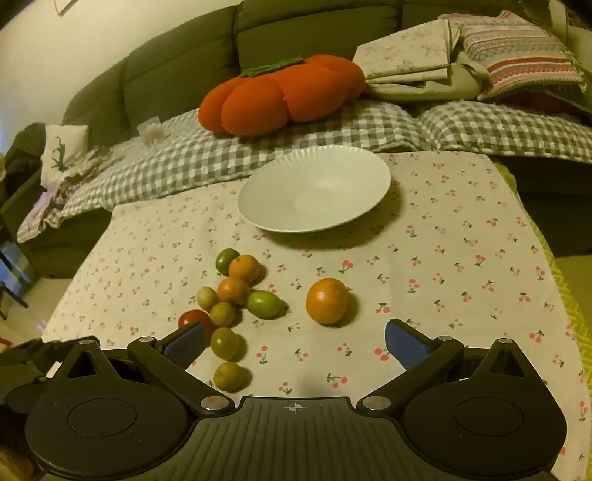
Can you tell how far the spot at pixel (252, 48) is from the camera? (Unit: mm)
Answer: It's roughly 772 mm from the lens.
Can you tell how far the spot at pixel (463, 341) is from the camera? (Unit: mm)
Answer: It's roughly 204 mm from the lens.
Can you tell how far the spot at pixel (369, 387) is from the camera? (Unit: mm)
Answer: It's roughly 203 mm from the lens.
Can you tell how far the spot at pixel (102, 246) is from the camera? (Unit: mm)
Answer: It's roughly 483 mm from the lens.
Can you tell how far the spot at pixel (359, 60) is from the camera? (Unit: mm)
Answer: It's roughly 601 mm from the lens.
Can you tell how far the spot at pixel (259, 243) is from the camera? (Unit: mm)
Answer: It's roughly 361 mm from the lens.
